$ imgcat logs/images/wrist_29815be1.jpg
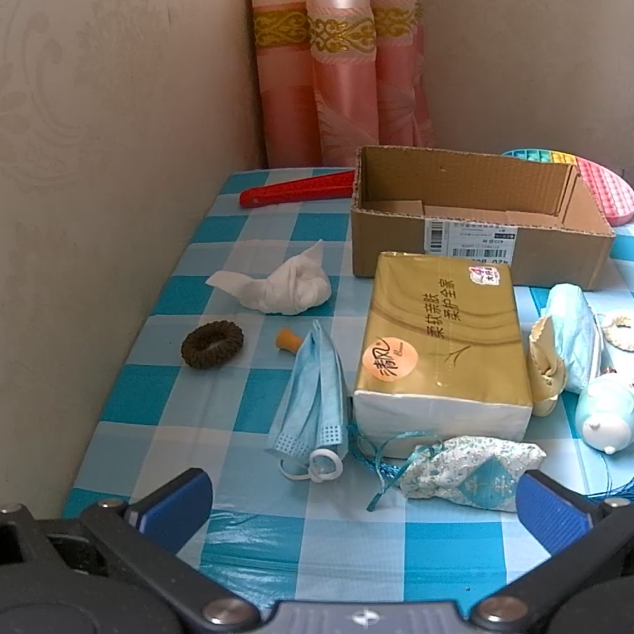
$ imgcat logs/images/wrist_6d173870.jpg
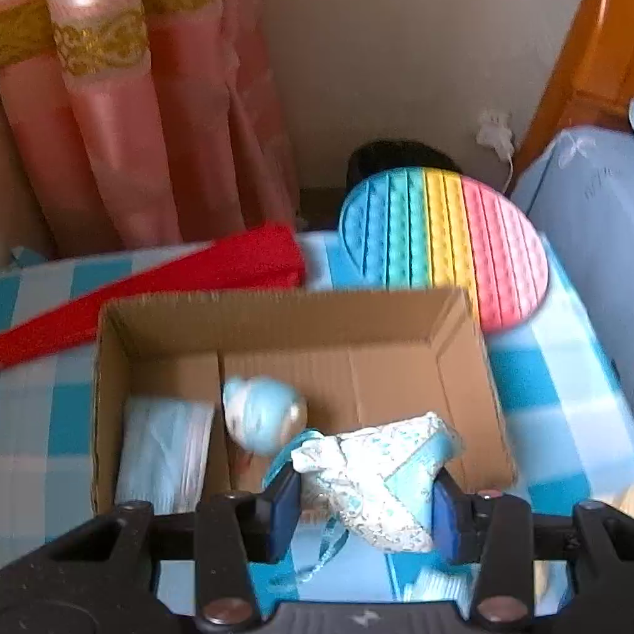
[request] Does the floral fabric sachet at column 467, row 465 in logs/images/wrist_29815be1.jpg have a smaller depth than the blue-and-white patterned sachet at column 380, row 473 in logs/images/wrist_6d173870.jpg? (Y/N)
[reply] N
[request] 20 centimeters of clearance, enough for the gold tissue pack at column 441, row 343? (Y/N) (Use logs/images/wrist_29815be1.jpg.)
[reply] Y
